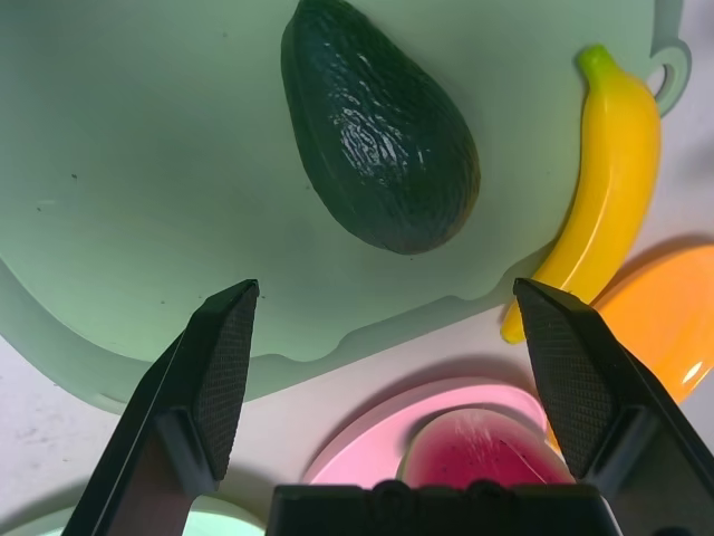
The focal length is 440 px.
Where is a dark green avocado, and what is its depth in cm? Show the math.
Position in the image: (380, 128)
Edges: (289, 21), (451, 237)
Apparent span = sqrt((451 - 289)**2 + (237 - 21)**2) = 270 px
Actual span ~ 9.7 cm
Depth = focal length * actual span / apparent span = 440 * 9.7 / 270 = 15.8 cm
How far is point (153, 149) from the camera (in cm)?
16.4
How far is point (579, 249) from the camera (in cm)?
24.0
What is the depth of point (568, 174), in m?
0.231
